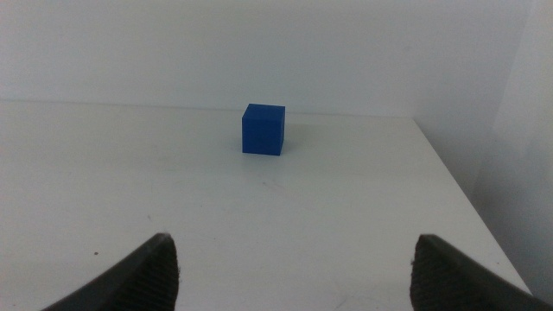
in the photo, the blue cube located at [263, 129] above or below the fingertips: Above.
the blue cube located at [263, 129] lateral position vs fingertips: Left 1.0 in.
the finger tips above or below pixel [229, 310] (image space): Above.
